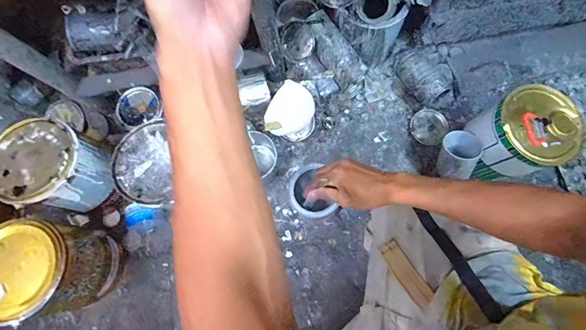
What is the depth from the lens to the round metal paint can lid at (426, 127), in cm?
87.4
